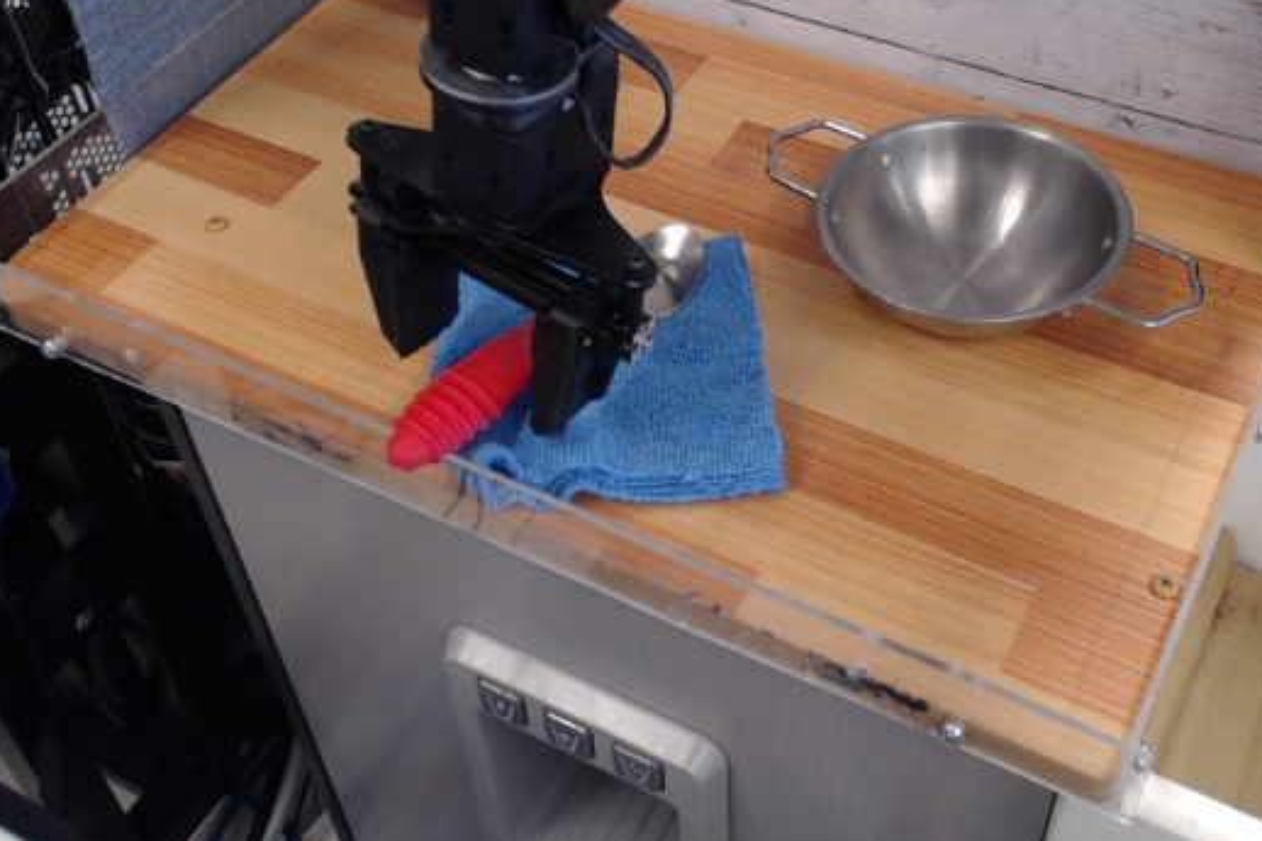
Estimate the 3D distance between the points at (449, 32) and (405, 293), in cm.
9.9
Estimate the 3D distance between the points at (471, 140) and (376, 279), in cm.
7.2
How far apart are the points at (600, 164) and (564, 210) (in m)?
0.022
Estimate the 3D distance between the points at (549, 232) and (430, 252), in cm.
4.9
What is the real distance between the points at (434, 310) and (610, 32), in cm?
11.2
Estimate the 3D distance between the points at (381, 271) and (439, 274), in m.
0.023
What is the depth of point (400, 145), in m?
0.412
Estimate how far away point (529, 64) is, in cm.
35.5
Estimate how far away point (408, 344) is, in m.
0.445
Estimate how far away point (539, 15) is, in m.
0.350
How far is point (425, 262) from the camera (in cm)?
43.6
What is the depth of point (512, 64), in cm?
35.5
